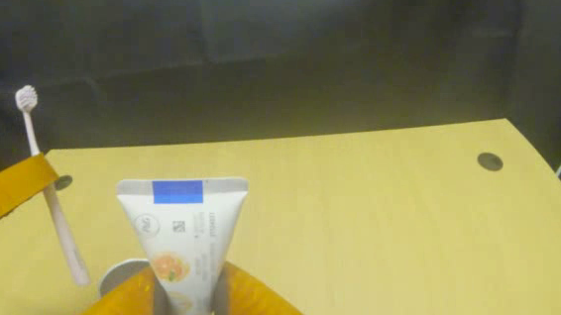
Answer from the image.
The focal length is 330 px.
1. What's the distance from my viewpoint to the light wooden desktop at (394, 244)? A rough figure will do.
Close to 40 centimeters.
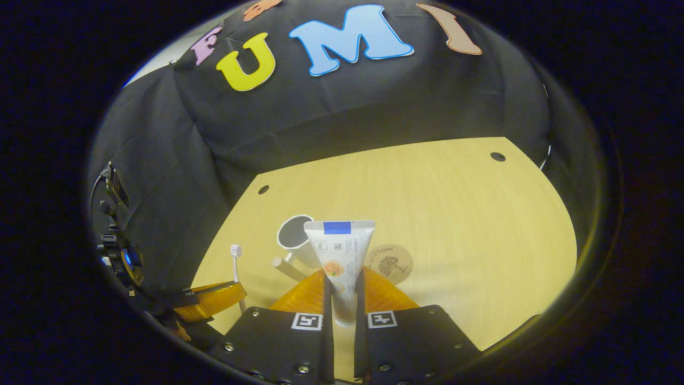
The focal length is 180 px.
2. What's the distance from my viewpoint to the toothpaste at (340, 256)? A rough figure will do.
Close to 11 centimeters.
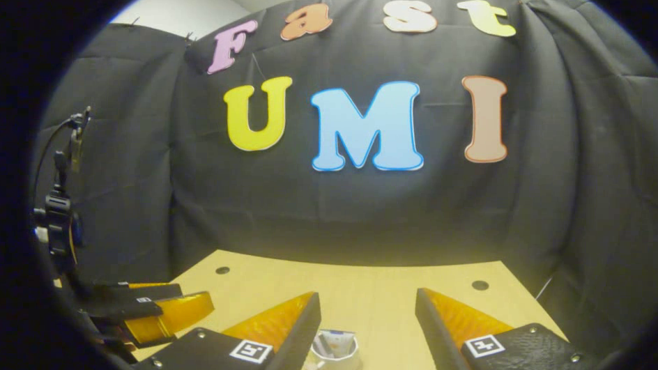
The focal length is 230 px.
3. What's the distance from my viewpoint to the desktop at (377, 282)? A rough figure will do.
Close to 59 centimeters.
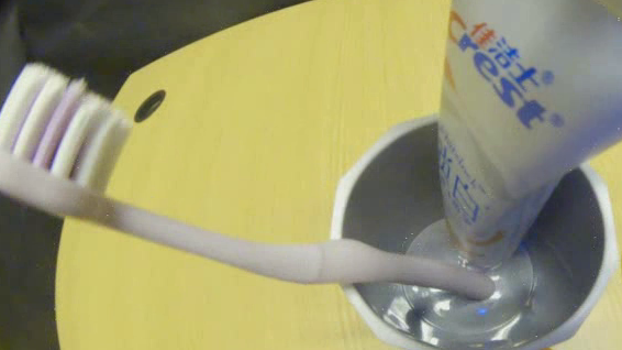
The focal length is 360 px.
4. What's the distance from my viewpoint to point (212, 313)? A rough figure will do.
Close to 25 centimeters.
